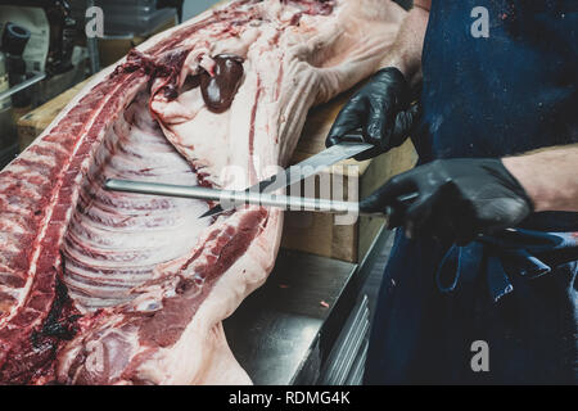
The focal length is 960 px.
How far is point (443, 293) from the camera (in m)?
1.289
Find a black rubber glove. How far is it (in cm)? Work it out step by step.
Position in the image: (454, 199)
Opposite edges: (361, 202), (528, 198)
Size in pixels = √((528 - 361)² + (202 - 198)²) = 167 px
Physical size ≈ 17.9 cm
Distance = focal length · physical size / size in pixels = 960 · 17.9 / 167 = 102.9 cm
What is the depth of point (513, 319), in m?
1.245
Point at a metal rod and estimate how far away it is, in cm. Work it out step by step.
Position in the image: (238, 197)
Opposite edges: (104, 184), (384, 215)
Size in pixels = √((384 - 104)² + (215 - 184)²) = 282 px
Physical size ≈ 30.2 cm
Distance = focal length · physical size / size in pixels = 960 · 30.2 / 282 = 102.8 cm
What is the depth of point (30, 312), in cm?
109.8
